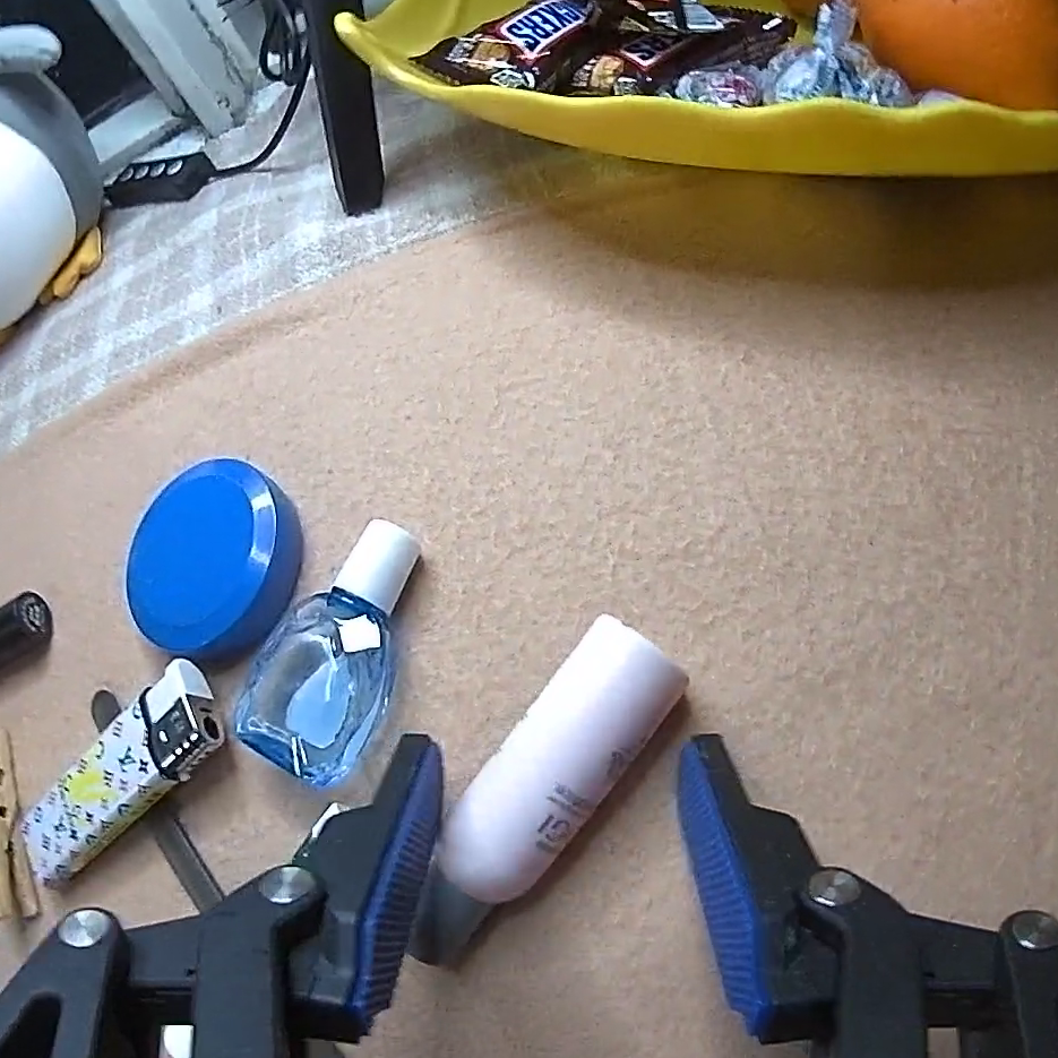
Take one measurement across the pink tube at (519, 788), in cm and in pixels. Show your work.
Actual span ≈ 2.1 cm
Edge pixels: (485, 762), (577, 834)
Span in pixels = sqrt((577 - 485)^2 + (834 - 762)^2) = 117 px
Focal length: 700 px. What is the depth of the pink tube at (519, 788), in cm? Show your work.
Depth = focal length * actual span / span in pixels = 700 * 2.1 / 117 = 12.6 cm
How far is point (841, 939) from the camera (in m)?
0.068
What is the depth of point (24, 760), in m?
0.162
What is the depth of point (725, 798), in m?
0.098
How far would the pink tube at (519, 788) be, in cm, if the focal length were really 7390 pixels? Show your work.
Depth = focal length * actual span / span in pixels = 7390 * 2.1 / 117 = 132.6 cm
